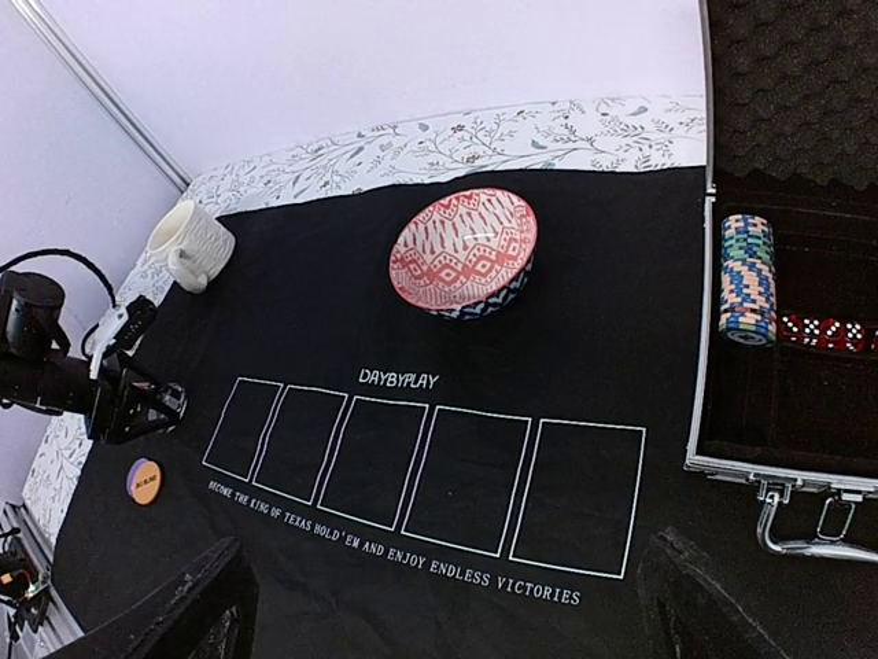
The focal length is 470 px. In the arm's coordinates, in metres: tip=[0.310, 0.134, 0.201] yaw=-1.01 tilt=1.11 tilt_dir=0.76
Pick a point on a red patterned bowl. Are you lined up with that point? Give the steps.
Red patterned bowl: pixel (461, 260)
Spot straight below the gripper: (567, 593)
Gap right in the picture: about -0.049 m
Gap up in the picture: about 0.264 m
Picture right, in the arm's axes = (cos(yaw), sin(yaw)) = (cos(-1.01), sin(-1.01)) = (0.532, -0.847)
Picture up, in the arm's axes = (-sin(yaw), cos(yaw)) = (0.847, 0.532)
Move = gap right * picture right + gap up * picture up = -0.049 * (0.532, -0.847) + 0.264 * (0.847, 0.532) = (0.198, 0.182) m
New position = tip + move = (0.310, 0.134) + (0.198, 0.182) = (0.508, 0.316) m
Length of the move = sqrt(0.198^2 + 0.182^2) = 0.269 m
Lined up (within 0.02 m)? 0.269 >= 0.02, so no
